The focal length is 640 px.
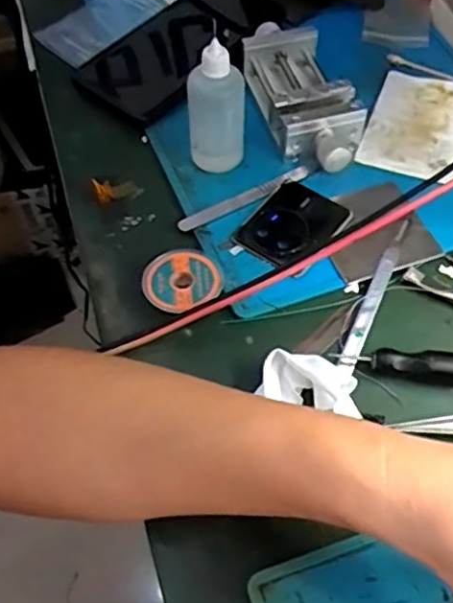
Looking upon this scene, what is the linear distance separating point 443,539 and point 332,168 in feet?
0.868

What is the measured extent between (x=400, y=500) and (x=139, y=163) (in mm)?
297

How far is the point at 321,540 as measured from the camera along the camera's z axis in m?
0.290

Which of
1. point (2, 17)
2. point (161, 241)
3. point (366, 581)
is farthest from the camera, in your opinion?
point (2, 17)

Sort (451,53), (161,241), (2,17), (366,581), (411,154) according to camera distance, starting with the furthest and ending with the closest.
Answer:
(2,17) → (451,53) → (411,154) → (161,241) → (366,581)

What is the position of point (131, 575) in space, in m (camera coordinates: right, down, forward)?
(-0.151, 0.432, 0.983)

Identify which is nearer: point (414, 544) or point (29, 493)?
point (414, 544)

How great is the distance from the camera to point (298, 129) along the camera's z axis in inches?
16.24

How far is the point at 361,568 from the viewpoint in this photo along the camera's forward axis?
0.282 m

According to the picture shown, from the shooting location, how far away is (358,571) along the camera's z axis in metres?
0.281

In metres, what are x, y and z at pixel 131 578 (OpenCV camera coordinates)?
(-0.149, 0.436, 0.981)

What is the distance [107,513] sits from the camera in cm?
28.3

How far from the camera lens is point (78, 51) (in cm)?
53.3

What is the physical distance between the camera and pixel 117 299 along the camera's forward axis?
1.212 ft

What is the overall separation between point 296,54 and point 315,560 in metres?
0.348

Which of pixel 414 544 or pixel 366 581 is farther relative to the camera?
pixel 366 581

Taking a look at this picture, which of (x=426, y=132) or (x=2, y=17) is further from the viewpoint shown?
(x=2, y=17)

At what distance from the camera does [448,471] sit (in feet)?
0.725

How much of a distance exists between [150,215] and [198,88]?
81 mm

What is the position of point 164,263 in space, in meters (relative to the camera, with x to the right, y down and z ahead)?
(-0.036, -0.022, 0.374)

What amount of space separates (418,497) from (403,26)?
16.44 inches

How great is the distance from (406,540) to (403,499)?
0.014 metres

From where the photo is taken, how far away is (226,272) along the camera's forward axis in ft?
1.256
